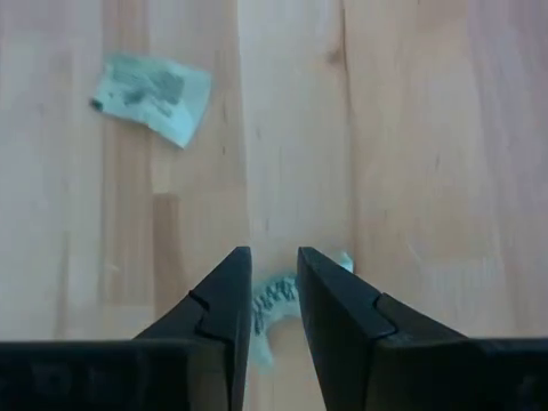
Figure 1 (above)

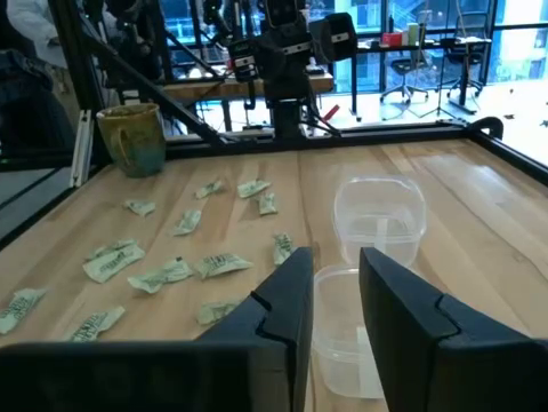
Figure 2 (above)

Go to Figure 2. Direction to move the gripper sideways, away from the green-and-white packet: right.
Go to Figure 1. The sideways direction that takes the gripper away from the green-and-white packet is right.
